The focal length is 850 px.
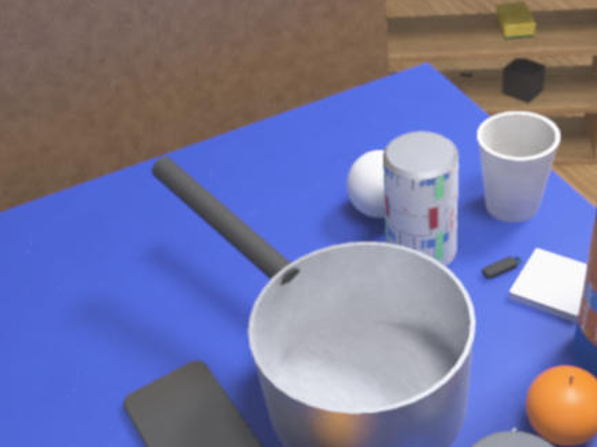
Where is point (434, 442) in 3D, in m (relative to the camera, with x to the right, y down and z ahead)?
(0.101, 0.163, 0.628)

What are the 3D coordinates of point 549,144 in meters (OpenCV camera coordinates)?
(0.240, -0.076, 0.811)

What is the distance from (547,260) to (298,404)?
310 millimetres

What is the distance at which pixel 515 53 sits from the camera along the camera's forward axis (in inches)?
68.20

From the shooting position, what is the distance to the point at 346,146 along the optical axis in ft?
3.142

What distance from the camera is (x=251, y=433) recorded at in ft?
2.216

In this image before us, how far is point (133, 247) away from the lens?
87.1 centimetres

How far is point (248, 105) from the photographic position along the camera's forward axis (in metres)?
1.149

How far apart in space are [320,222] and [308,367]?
0.190 meters

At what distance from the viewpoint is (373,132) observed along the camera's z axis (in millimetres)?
972

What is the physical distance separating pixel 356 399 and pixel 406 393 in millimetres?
41

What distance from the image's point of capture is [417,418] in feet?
1.946

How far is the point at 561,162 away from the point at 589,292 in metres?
1.326

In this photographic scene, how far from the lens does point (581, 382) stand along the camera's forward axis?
0.621 metres
